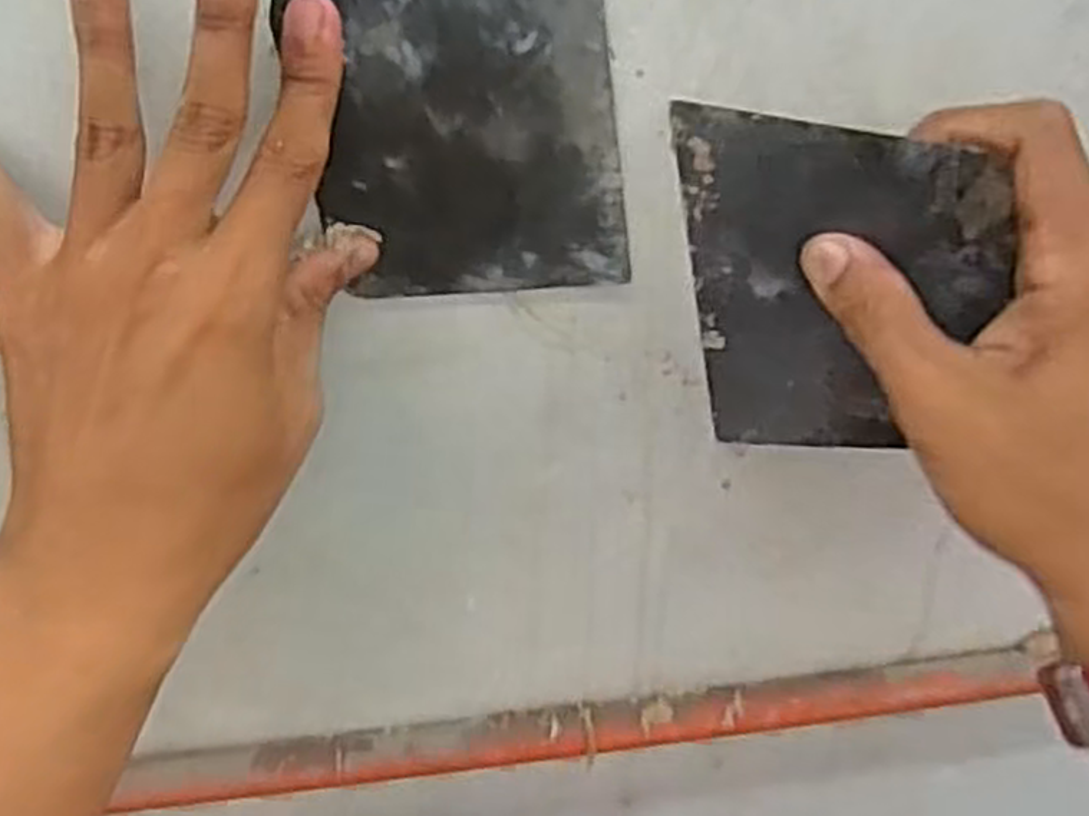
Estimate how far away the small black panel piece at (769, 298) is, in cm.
36.9
